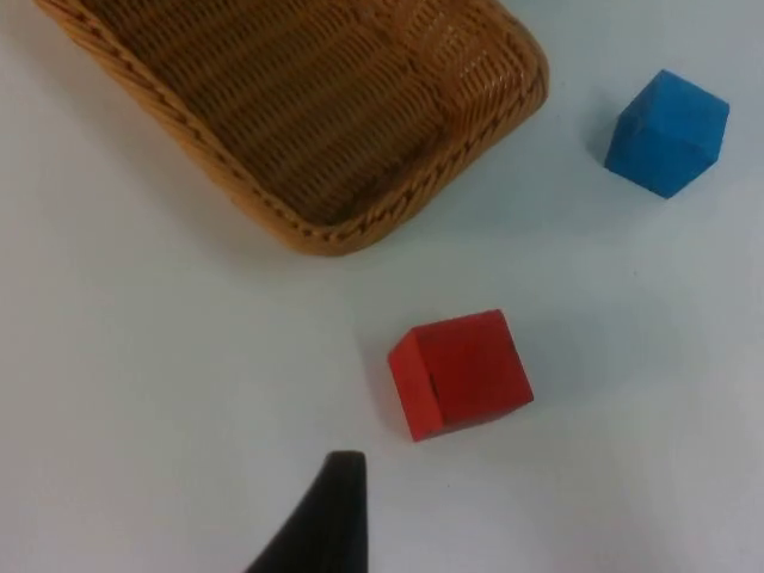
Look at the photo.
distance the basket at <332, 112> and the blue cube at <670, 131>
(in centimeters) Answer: 19.9 cm
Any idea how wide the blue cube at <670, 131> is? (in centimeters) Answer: 6.6 cm
